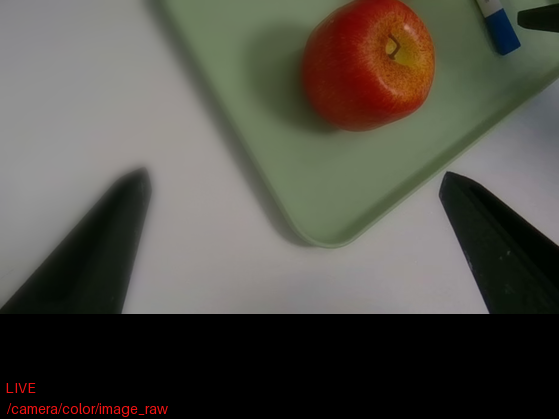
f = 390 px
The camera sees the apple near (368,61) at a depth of 8 inches.
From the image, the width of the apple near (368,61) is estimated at 3 inches.
